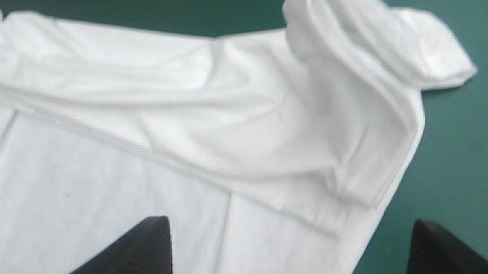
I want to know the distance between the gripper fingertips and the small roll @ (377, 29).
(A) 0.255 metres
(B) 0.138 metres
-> (A) 0.255 metres
